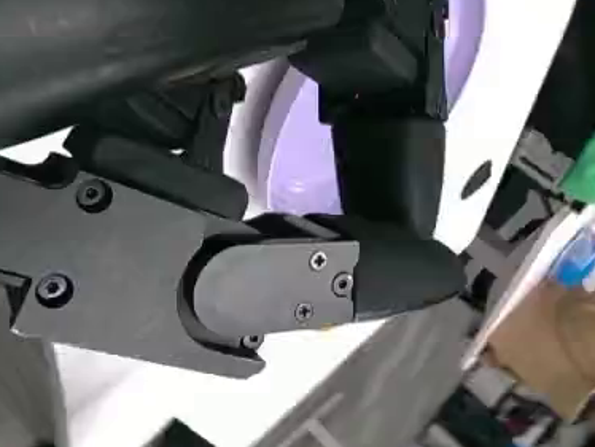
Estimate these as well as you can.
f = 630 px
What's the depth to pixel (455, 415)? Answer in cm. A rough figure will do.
556 cm.
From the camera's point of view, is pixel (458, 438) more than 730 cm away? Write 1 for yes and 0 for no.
0
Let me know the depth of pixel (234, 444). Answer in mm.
693 mm.
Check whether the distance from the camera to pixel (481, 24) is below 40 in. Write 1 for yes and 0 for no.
1
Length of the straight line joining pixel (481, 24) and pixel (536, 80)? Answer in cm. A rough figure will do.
30 cm.
